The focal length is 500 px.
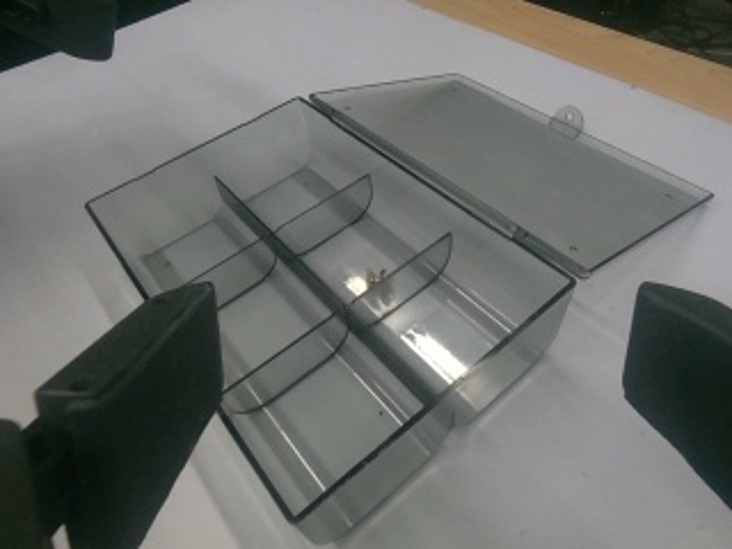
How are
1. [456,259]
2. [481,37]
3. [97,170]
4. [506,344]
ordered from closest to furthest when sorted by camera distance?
1. [506,344]
2. [456,259]
3. [97,170]
4. [481,37]

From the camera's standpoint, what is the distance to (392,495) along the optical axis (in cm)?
17.9

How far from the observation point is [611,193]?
264 millimetres

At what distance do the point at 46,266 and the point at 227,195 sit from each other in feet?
0.359

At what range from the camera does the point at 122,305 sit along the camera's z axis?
249 mm

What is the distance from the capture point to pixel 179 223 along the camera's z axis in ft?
0.882

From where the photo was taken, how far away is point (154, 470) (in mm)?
70

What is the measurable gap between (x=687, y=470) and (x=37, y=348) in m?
0.279

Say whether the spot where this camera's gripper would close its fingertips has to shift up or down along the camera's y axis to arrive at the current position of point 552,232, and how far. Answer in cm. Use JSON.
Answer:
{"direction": "up", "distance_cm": 2.8}

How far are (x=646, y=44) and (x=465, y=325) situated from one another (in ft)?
1.063

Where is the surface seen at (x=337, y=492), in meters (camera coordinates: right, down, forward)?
(-0.008, 0.062, 0.140)

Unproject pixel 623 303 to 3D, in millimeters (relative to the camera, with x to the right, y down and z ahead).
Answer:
(115, 13, 220)

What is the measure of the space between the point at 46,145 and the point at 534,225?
1.094 ft

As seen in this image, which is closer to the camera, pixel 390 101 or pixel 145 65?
pixel 390 101

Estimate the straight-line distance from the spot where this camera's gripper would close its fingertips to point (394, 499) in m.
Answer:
0.099

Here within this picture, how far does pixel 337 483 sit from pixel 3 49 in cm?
50.6

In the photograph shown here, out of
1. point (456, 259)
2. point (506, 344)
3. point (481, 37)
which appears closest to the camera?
point (506, 344)

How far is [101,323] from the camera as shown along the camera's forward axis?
243 mm

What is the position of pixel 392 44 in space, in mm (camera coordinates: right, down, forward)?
(21, -184, 396)

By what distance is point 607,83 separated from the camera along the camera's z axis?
0.330 metres

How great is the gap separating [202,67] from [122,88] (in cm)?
6.5

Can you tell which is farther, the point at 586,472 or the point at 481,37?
the point at 481,37

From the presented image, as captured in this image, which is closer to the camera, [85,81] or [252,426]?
[252,426]

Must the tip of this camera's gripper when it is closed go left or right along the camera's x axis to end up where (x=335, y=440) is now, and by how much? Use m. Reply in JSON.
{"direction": "left", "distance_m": 0.022}

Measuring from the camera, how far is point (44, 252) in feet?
0.917

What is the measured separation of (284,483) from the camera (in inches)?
7.30

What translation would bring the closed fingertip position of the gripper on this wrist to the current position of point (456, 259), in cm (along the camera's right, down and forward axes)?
(3.3, -1.3, 12.3)
